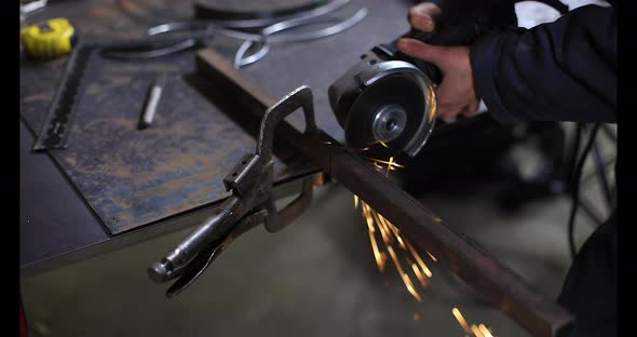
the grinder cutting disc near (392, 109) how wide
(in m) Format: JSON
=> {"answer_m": 0.13}
